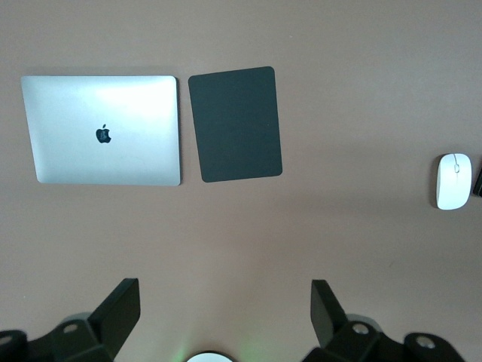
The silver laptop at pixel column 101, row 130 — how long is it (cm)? Roughly 31 centimeters
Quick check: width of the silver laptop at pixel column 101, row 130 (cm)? Roughly 21 centimeters
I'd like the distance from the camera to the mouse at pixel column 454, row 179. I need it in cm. Roughly 55 centimeters
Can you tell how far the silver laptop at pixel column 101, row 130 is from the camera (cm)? Roughly 58 centimeters
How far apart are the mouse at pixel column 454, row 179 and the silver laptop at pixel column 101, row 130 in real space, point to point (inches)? Roughly 27 inches
